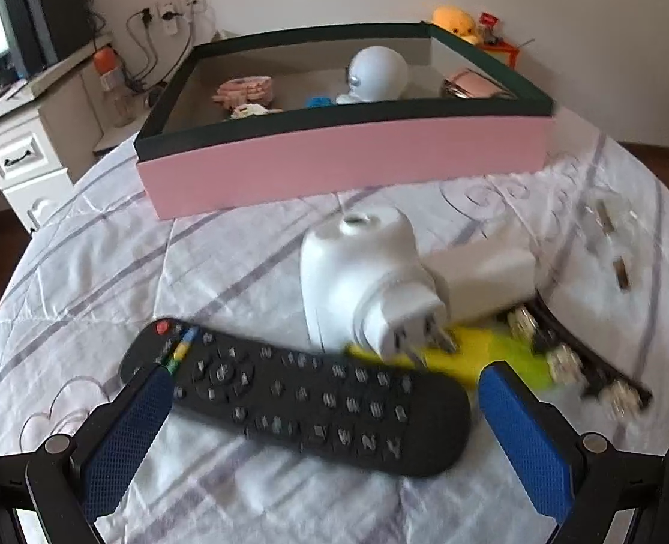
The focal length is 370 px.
Along the camera's viewing axis, the black remote control at [296, 398] is 0.132m out.
Along the camera's viewing axis, the white plug adapter at [368, 284] is 0.125m out.
Along the camera's viewing axis, the black comb-like strip at [584, 362] is 0.117m out.
Along the camera's viewing axis, the white charger at [488, 278] is 0.144m out.
Along the camera's viewing axis, the white round toy at [380, 74] is 0.225m out.
